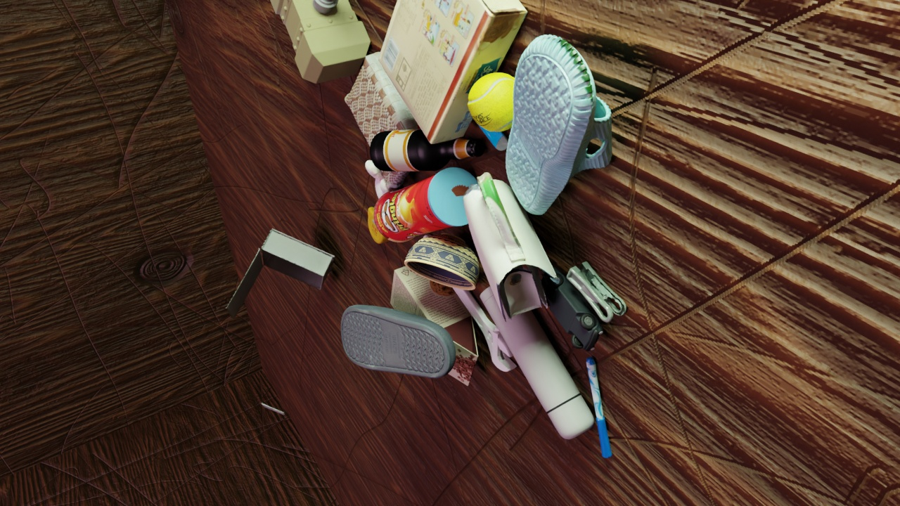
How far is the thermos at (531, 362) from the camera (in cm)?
86.3
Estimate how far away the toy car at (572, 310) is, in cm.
77.1
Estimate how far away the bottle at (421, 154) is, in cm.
89.7
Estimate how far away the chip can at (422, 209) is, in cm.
97.0
